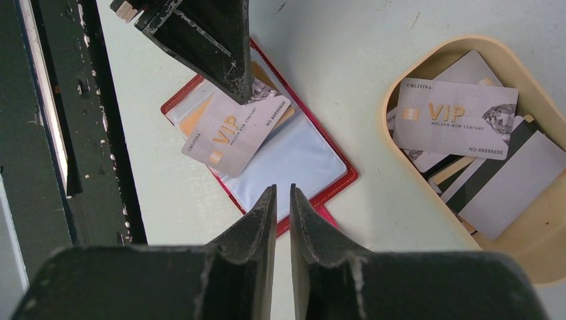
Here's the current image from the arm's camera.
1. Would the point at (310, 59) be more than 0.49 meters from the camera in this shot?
No
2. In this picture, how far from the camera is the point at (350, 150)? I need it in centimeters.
25.3 centimeters
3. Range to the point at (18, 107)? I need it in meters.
0.275 meters
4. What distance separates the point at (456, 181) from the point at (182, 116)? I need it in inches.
9.3 inches
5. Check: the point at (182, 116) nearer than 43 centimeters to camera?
Yes
